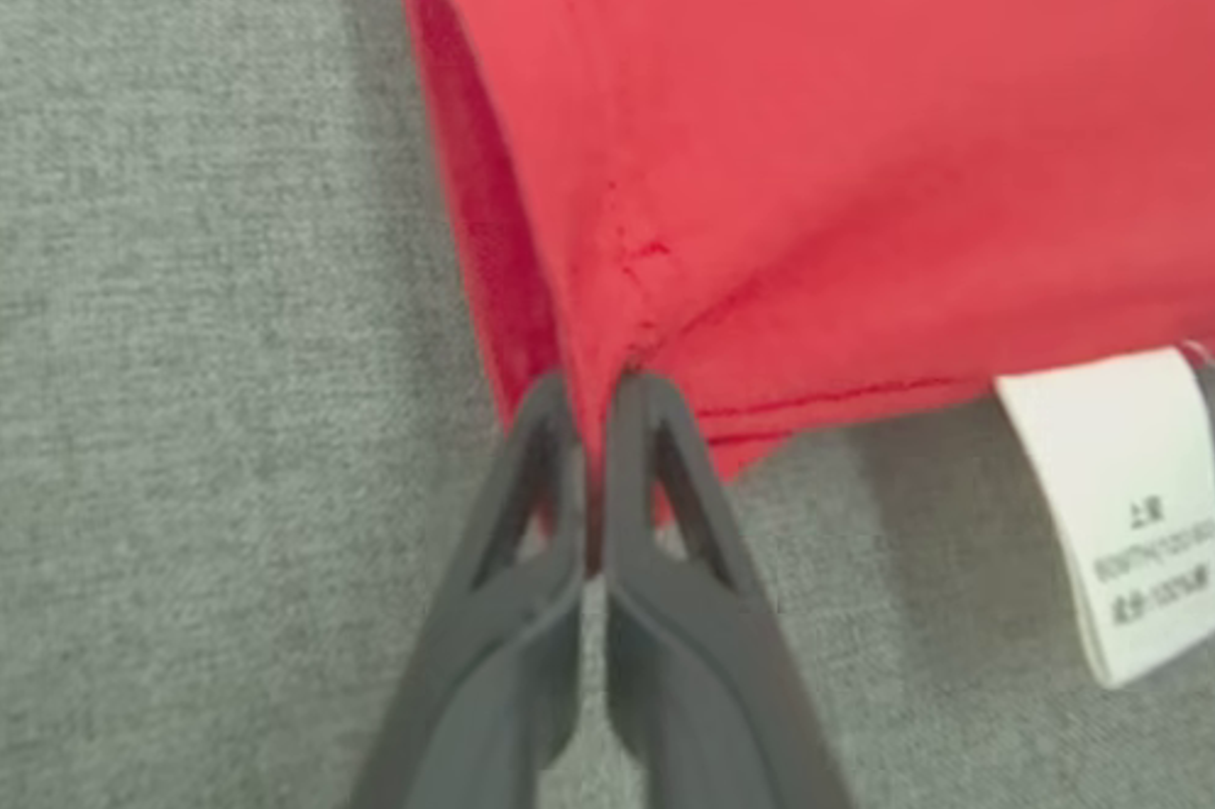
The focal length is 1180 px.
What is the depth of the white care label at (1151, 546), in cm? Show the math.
True size ≈ 3.2 cm
Edges: (1091, 366), (1186, 651)
Size in the image = √((1186 - 1091)² + (651 - 366)²) = 300 px
Depth = focal length × true size / size in the image = 1180 × 3.2 / 300 = 12.6 cm
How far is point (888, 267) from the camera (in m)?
0.140
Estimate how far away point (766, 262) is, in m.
0.131
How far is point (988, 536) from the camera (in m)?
0.139
